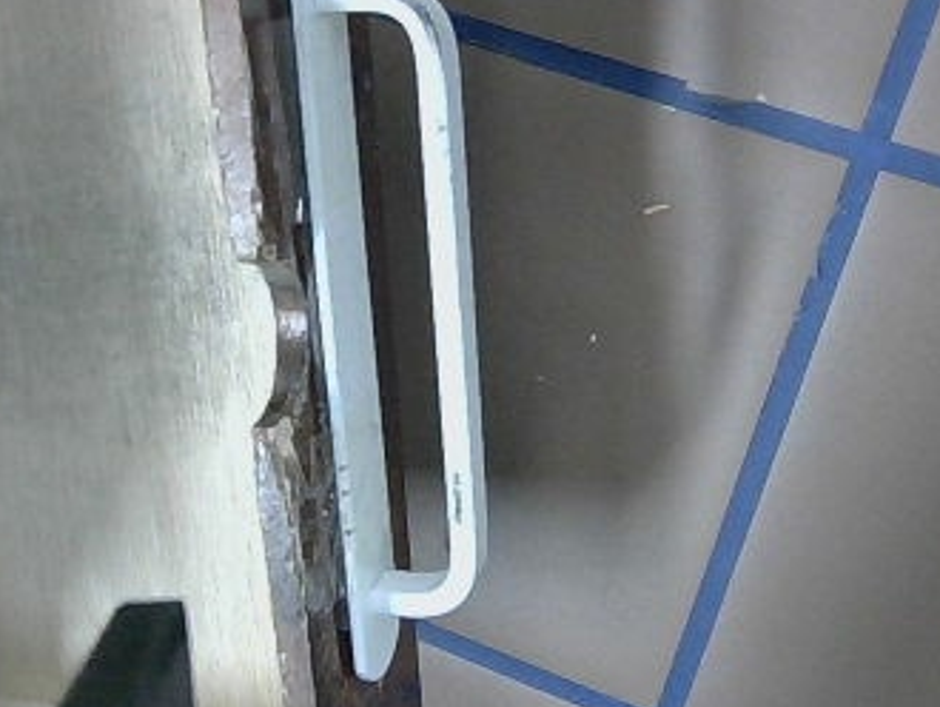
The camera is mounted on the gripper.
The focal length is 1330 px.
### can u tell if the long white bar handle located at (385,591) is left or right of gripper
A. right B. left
B.

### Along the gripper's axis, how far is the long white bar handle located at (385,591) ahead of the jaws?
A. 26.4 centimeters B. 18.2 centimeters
B.

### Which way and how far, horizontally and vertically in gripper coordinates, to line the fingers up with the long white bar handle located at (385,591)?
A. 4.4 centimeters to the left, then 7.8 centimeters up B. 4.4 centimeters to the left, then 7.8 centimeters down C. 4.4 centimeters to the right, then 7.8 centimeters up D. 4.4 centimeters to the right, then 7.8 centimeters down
B.

